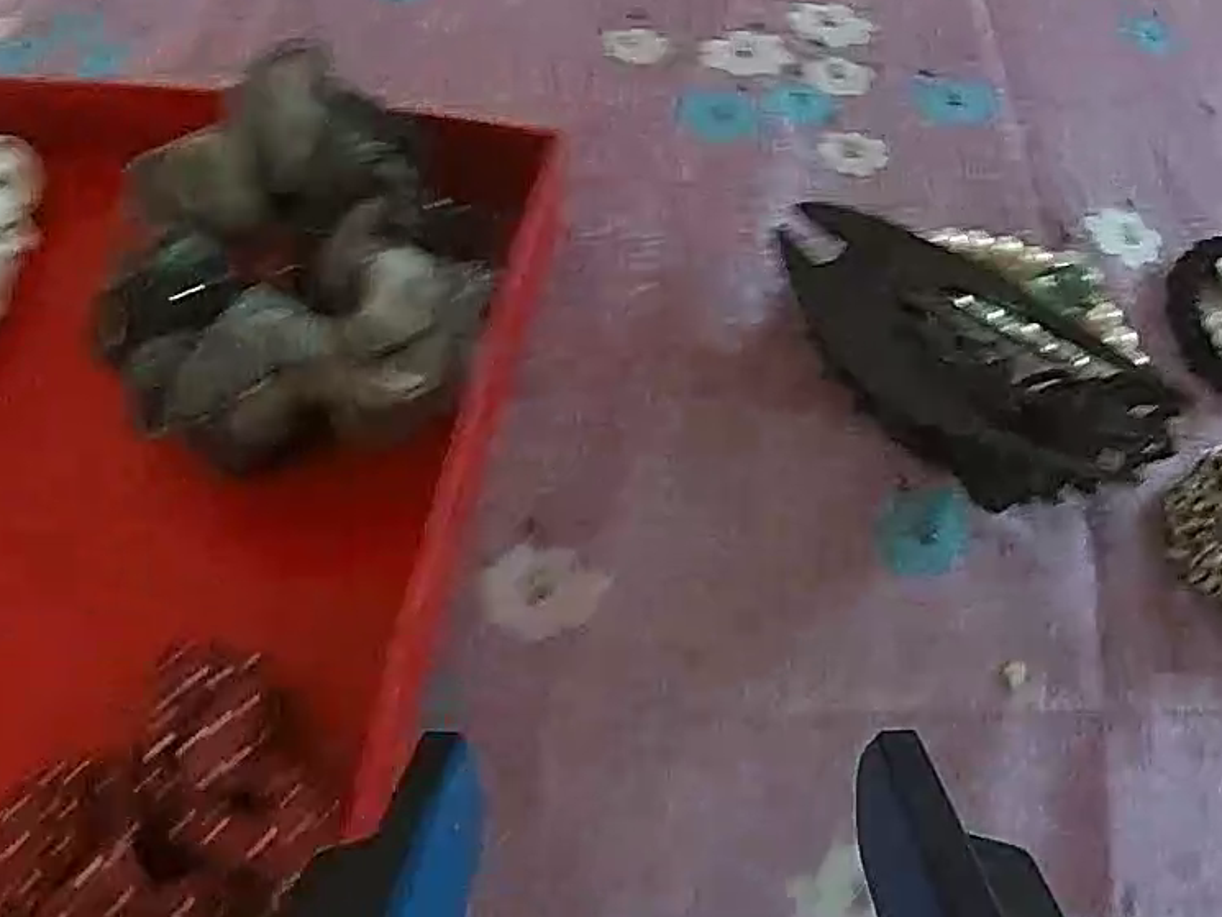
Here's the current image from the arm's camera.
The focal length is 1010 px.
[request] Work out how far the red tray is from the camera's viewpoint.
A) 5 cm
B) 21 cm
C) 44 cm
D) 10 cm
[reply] B
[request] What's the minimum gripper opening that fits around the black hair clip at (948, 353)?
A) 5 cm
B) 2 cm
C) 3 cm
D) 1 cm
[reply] A
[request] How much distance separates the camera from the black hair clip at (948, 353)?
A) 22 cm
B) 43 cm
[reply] A
